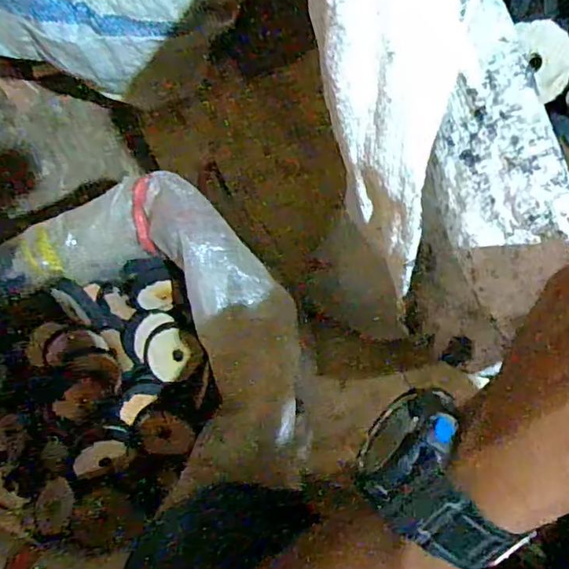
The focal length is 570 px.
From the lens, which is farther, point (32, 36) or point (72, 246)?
point (32, 36)

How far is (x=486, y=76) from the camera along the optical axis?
26.6cm

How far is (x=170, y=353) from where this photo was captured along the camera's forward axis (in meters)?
0.487

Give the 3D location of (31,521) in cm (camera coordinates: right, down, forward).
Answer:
(-18.9, 17.8, 42.0)

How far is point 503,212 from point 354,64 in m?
0.089

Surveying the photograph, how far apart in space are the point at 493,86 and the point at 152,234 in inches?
10.95

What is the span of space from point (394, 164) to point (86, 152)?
0.612 meters

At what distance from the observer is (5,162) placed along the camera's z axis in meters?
0.791

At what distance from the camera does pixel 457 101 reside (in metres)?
0.269

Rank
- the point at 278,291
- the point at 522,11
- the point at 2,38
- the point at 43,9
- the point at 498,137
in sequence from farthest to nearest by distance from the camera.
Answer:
the point at 2,38
the point at 43,9
the point at 278,291
the point at 522,11
the point at 498,137

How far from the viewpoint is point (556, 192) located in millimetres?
237

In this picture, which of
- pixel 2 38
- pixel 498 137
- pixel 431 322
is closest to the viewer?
pixel 498 137

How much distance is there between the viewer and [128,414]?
470 millimetres

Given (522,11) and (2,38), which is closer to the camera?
(522,11)

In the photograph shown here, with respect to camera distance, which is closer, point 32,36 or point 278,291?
point 278,291

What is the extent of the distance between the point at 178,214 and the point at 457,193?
22.5 centimetres

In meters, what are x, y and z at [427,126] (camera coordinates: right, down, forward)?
(0.060, -0.066, 0.245)

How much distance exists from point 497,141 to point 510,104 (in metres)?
0.017

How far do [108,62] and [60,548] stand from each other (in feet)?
1.452

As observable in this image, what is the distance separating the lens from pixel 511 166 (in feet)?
0.816

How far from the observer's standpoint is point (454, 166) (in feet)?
0.869

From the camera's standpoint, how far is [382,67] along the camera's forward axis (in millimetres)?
235

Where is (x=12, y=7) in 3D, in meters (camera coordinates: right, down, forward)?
(-0.240, -0.243, 0.544)
